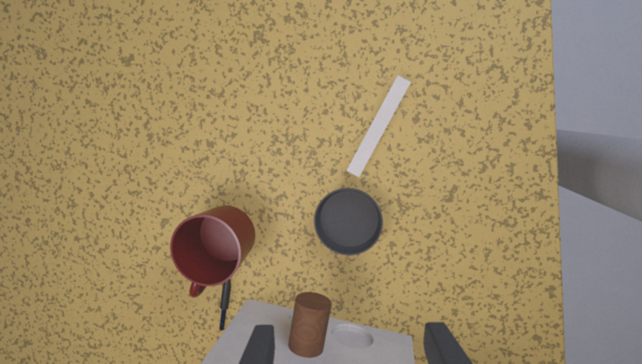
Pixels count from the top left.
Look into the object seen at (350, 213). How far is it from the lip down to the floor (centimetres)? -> 1.4cm
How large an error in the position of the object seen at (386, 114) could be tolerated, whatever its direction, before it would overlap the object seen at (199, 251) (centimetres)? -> 12.9cm
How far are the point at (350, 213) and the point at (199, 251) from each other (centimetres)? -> 18.4cm
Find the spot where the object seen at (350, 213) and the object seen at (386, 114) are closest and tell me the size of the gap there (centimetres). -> 1.3cm
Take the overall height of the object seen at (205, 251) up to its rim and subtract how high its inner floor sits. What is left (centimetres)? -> 6.0cm
